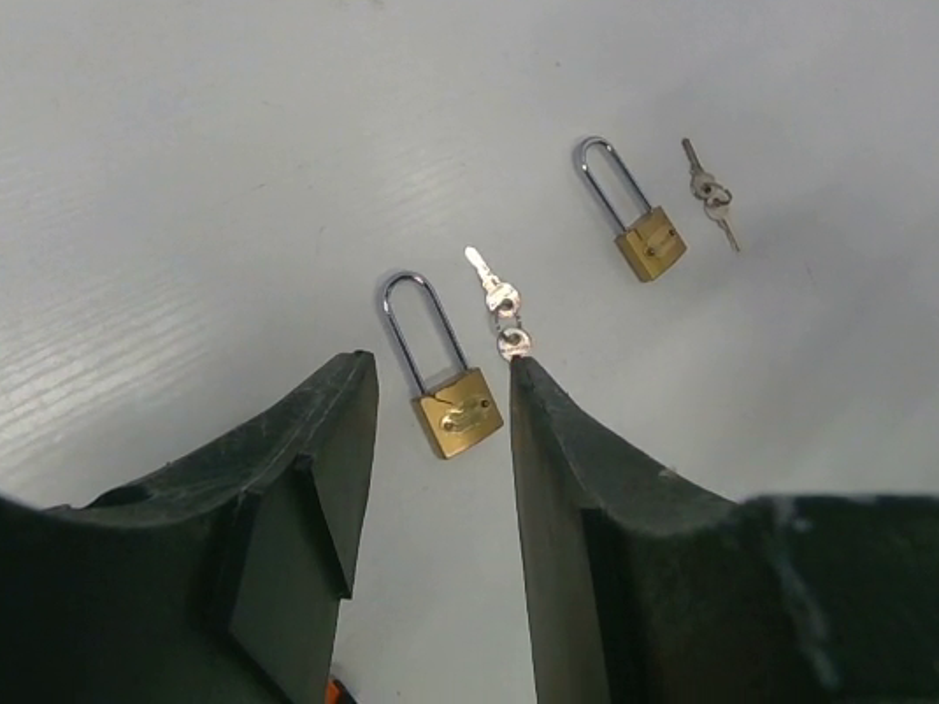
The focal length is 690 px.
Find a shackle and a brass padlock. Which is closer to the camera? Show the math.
Shackle: pixel (416, 278), depth: about 28.2 cm
Brass padlock: pixel (652, 243), depth: about 32.9 cm
Compare the depths: 28.2 < 32.9
Answer: shackle
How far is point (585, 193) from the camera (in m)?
0.33
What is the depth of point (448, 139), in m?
0.30
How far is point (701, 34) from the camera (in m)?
0.39
